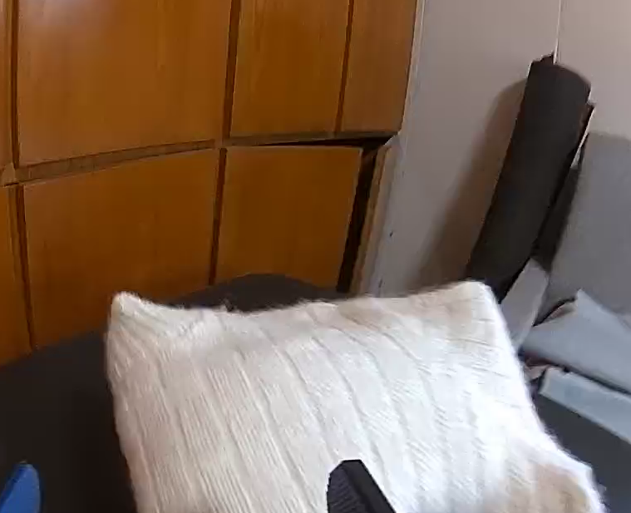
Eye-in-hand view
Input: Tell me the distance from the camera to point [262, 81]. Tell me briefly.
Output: 92.7 centimetres, roughly.
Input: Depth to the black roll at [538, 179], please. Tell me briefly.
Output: Roughly 116.8 centimetres from the viewpoint.
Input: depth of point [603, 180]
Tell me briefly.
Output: Roughly 105.7 centimetres.
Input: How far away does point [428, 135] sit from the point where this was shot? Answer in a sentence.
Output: Point [428, 135] sits about 146.6 centimetres away.
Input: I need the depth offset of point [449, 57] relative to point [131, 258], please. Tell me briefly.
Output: Just about 59.2 centimetres.
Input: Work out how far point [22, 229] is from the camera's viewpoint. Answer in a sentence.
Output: I'd say 59.8 centimetres.
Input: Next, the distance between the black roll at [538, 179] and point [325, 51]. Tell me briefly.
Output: About 58.0 centimetres.
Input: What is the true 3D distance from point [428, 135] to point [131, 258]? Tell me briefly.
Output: Best guess: 100.0 centimetres.
